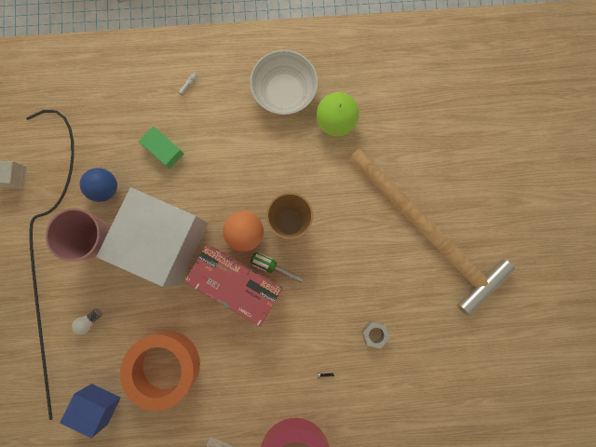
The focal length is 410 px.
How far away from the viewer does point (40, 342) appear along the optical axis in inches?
26.30

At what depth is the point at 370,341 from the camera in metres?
0.67

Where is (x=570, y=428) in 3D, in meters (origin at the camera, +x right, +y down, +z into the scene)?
(0.449, 0.339, 0.677)

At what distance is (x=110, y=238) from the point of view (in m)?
0.60

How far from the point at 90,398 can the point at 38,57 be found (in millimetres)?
597

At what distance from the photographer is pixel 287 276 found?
2.232 feet

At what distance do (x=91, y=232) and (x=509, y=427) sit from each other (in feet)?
2.53

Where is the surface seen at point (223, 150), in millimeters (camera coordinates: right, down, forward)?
(-131, -129, 717)

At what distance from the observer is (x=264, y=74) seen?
720 mm

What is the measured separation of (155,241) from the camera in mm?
602

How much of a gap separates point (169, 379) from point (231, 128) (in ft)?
1.45

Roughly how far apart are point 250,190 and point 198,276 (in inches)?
7.07

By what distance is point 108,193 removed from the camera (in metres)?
0.67

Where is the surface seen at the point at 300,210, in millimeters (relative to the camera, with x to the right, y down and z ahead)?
(3, -21, 686)

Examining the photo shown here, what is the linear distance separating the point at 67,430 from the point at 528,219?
85.2cm

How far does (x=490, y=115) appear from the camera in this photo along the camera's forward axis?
73.6 cm

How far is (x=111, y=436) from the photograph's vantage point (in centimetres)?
65.8

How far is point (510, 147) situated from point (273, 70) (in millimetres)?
446
